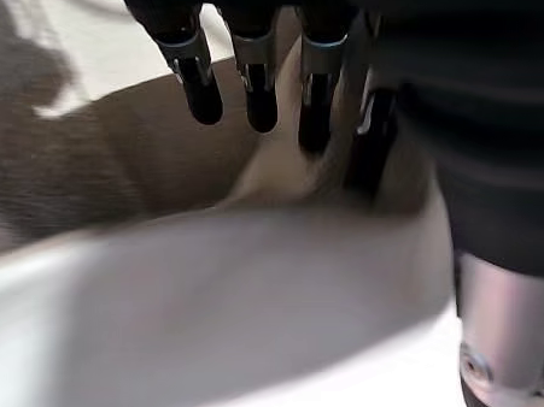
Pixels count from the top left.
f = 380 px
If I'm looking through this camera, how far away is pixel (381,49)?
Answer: Around 65 mm.
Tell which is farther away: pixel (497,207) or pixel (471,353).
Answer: Pixel (471,353).
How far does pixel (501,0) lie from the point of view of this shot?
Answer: Around 48 mm.
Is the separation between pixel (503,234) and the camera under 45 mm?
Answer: No.
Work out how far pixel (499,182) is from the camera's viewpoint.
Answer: Around 62 mm.
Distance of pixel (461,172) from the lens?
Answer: Around 67 mm.
